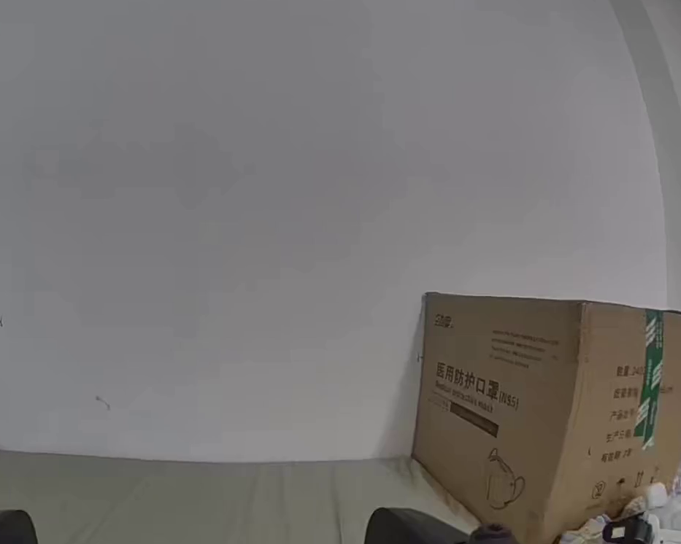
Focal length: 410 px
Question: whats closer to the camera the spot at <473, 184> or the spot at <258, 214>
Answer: The spot at <258, 214> is nearer.

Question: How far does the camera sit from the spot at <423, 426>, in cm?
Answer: Roughly 117.3 cm from the viewpoint.

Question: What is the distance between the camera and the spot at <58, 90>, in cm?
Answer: It's about 94.7 cm away.

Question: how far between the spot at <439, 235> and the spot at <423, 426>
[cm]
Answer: About 55.5 cm apart.

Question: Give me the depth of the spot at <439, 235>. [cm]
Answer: 125.6 cm or so.

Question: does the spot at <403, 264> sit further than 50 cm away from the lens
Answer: yes

